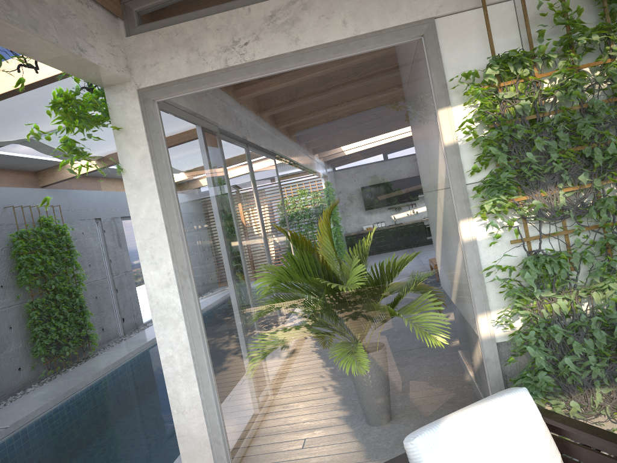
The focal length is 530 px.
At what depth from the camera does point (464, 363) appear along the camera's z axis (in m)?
3.17

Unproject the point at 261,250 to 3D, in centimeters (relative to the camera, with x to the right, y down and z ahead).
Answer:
(-29, 12, 329)

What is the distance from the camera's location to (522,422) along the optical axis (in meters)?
2.25

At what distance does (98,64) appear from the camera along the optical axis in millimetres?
2896

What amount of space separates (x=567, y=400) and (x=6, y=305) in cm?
764

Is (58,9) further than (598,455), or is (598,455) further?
(58,9)

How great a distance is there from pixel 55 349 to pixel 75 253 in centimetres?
166

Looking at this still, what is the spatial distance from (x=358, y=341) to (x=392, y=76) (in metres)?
1.59

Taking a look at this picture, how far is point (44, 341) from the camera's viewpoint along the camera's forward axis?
8127 millimetres

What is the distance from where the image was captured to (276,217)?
3.27m

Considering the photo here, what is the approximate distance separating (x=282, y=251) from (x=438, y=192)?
1.00 metres

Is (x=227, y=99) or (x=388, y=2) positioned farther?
(x=227, y=99)

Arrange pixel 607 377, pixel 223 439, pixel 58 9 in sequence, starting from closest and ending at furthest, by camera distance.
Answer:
1. pixel 58 9
2. pixel 607 377
3. pixel 223 439

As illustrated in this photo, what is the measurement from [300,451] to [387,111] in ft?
7.04

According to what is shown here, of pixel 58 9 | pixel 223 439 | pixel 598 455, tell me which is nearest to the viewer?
pixel 598 455

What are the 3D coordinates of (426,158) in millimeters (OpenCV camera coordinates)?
(691, -426, 3133)

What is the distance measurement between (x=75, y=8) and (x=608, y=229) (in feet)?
9.95

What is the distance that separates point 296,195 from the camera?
10.6ft

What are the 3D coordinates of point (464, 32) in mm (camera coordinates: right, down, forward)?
(888, -1132, 3046)

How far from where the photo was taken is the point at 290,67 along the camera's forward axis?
3182 mm

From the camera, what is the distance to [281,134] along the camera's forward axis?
3236 millimetres

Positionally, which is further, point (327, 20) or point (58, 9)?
point (327, 20)

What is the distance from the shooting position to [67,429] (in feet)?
19.2
